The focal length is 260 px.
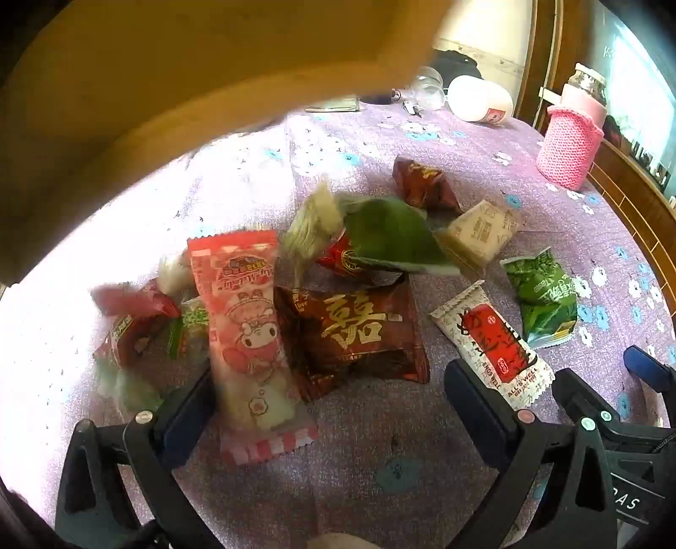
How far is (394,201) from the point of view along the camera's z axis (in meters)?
0.13

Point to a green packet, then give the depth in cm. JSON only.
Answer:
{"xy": [543, 296], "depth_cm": 10.8}

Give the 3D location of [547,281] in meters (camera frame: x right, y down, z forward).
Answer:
(0.116, -0.002, 0.108)

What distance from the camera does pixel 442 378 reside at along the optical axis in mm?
108

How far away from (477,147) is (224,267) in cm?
32.6

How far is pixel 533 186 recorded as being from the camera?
21.4cm

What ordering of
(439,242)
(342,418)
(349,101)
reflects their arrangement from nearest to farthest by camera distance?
1. (342,418)
2. (439,242)
3. (349,101)

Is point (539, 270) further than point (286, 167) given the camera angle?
No

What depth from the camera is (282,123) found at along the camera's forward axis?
277 mm

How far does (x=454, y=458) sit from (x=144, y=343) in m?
0.16

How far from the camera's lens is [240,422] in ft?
0.27

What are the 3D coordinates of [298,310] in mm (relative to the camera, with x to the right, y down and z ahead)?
(-14, 10, 102)

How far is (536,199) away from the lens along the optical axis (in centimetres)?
20.0

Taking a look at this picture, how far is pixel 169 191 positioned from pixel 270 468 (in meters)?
0.24

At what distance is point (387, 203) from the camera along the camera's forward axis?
13.5 cm

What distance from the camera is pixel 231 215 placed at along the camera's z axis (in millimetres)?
174

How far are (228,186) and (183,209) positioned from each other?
42 millimetres

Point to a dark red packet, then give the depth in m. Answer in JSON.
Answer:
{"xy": [363, 334], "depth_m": 0.093}

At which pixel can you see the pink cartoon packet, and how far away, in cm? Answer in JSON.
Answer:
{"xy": [249, 334], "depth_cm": 8.5}

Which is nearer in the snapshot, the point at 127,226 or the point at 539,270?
the point at 539,270
